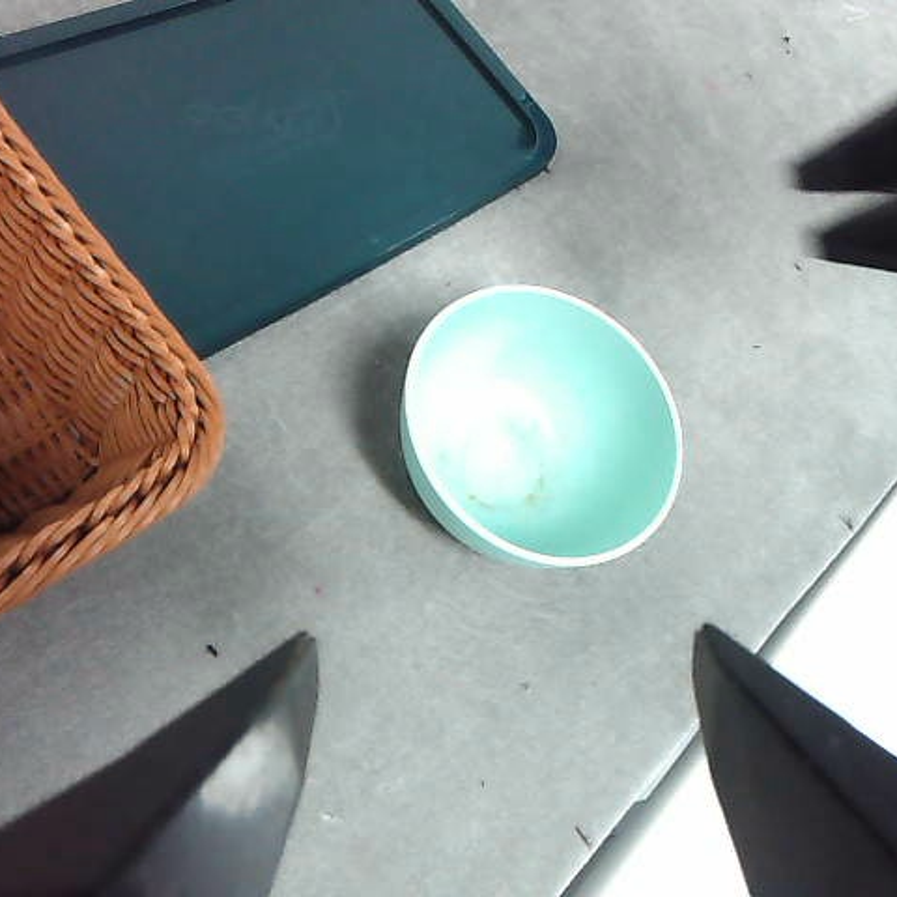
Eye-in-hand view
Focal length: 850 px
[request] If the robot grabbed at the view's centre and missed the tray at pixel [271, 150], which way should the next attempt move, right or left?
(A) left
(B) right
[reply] (A)
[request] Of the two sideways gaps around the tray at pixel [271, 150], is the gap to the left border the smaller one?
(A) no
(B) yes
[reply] (B)
